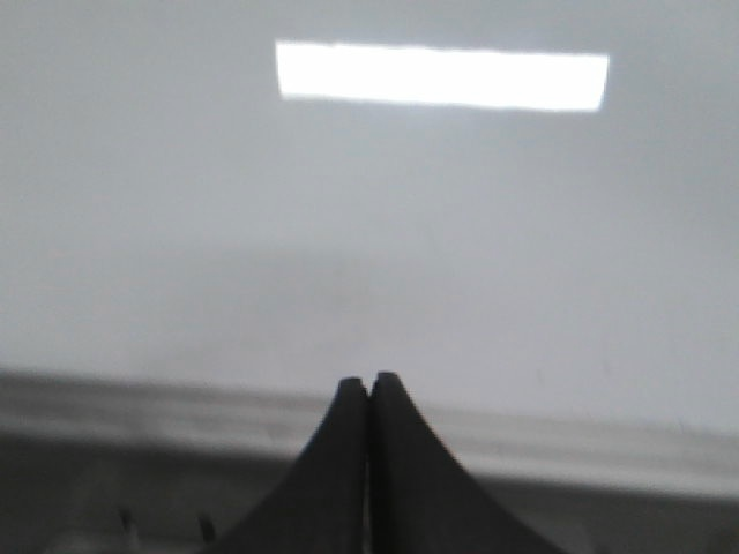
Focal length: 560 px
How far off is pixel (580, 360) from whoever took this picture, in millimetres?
218 millimetres
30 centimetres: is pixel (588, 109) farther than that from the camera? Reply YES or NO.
NO
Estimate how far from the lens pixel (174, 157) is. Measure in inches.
8.4 inches
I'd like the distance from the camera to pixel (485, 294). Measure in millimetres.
215 millimetres
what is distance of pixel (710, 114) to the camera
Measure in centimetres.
21.7 centimetres
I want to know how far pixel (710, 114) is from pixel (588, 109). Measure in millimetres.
47 millimetres
